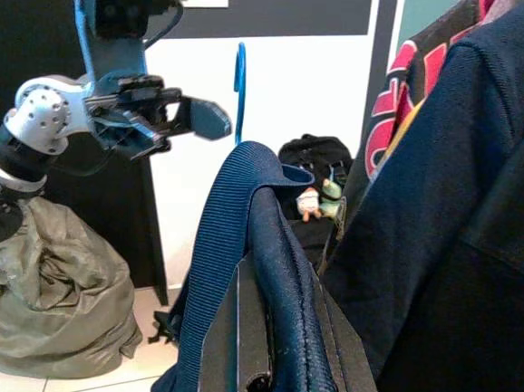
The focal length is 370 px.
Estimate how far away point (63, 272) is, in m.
0.997
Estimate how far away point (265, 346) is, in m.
0.067
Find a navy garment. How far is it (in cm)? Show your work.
Location: (441, 171)
Endpoints: (392, 155), (478, 206)
Apparent size = sqrt((478 - 392)**2 + (206 - 155)**2) = 100 px
Real size ~ 5.2 cm
Distance from the camera = focal length * real size / apparent size = 370 * 5.2 / 100 = 19.2 cm
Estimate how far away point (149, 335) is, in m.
1.177
